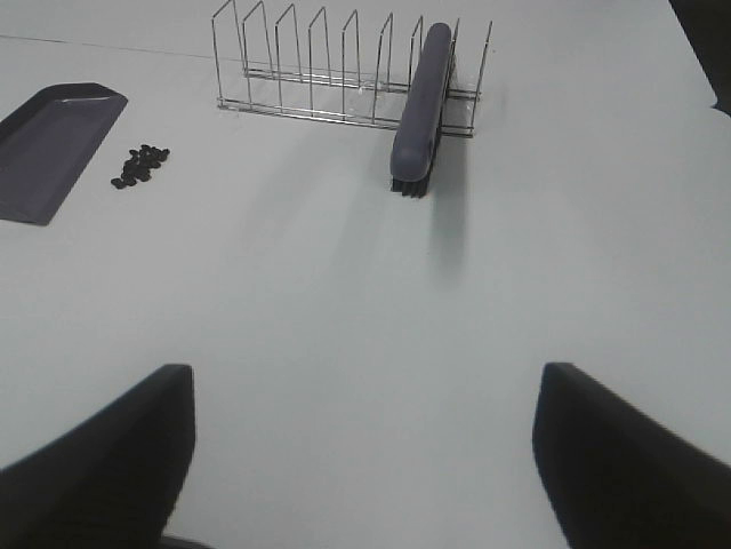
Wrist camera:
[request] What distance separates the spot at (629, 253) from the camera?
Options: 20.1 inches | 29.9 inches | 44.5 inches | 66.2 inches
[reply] 20.1 inches
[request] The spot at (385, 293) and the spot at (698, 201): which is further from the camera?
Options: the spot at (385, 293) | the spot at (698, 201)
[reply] the spot at (698, 201)
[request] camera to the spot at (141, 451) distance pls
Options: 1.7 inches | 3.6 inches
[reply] 3.6 inches
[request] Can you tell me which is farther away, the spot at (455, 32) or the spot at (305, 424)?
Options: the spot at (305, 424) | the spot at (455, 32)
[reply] the spot at (455, 32)
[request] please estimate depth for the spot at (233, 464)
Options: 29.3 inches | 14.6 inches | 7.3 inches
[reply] 14.6 inches
